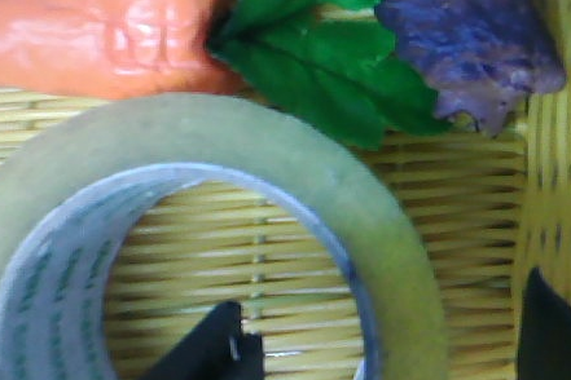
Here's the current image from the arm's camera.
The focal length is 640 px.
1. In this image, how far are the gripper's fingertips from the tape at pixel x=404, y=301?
1.6 cm
